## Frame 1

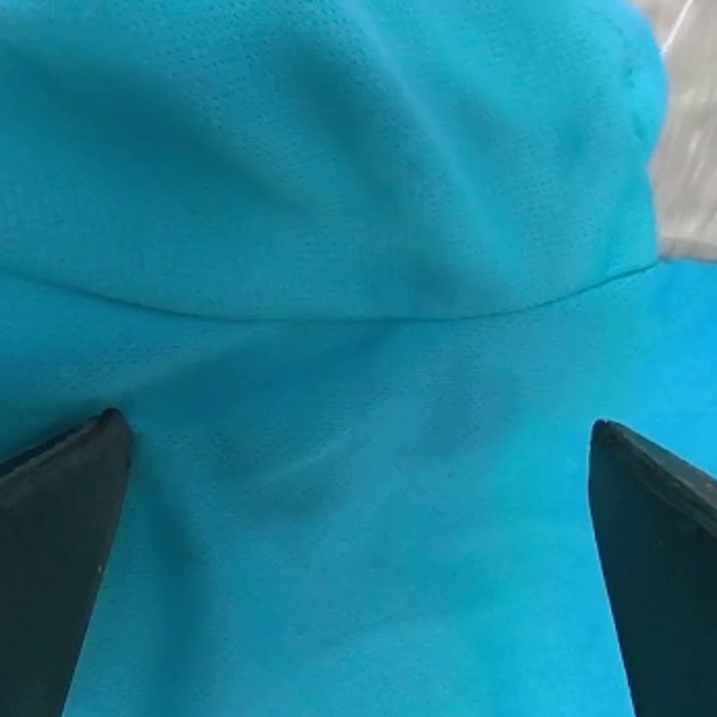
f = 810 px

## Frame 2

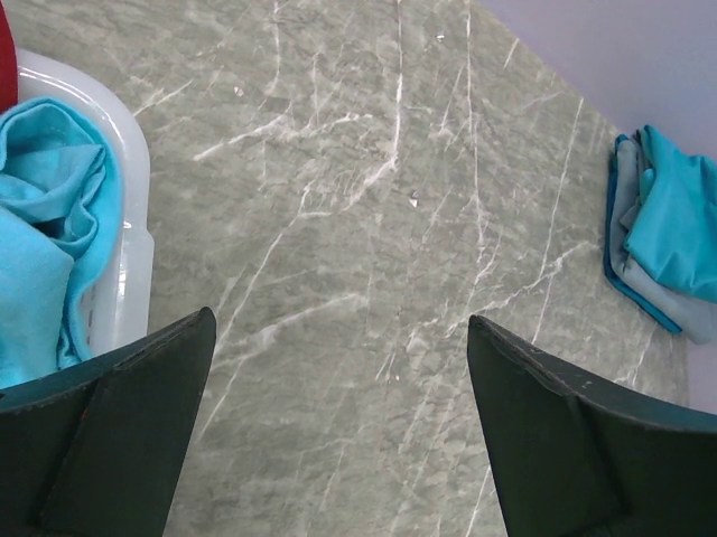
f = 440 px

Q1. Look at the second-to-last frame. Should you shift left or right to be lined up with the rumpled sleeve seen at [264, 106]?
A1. left

